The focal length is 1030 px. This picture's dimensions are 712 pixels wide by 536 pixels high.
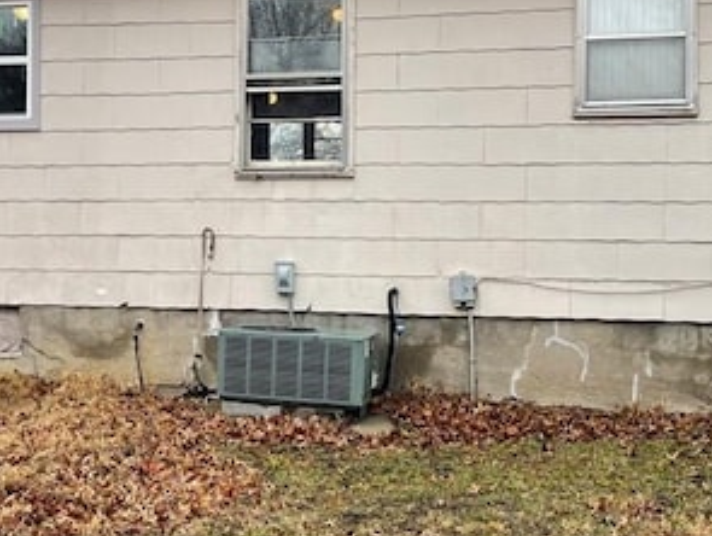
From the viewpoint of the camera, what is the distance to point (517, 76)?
23.8 feet

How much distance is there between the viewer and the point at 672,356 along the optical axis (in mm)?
7164

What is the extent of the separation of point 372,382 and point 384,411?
0.71 feet

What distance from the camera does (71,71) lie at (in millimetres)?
7780

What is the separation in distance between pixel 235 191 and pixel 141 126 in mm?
903

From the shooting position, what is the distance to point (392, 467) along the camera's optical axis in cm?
580

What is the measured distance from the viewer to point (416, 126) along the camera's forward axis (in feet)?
24.2

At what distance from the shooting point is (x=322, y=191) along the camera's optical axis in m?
7.53

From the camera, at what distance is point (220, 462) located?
18.9 feet

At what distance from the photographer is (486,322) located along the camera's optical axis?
737cm

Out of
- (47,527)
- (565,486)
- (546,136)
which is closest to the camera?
(47,527)

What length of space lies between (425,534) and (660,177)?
11.7 feet

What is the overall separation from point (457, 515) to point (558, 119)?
3333mm

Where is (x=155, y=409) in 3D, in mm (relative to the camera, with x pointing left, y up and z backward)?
(1393, -976, -7080)

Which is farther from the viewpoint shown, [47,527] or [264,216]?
[264,216]

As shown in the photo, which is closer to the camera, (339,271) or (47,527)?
(47,527)

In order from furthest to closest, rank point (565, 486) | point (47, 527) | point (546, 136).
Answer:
1. point (546, 136)
2. point (565, 486)
3. point (47, 527)

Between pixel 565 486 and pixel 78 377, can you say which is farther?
pixel 78 377

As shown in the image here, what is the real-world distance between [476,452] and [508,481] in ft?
2.16

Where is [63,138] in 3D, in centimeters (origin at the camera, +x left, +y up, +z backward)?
(227, 101, -781)

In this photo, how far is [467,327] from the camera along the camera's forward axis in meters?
7.39

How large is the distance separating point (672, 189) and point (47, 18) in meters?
4.82

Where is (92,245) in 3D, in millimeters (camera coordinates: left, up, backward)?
(2035, 178, -7799)
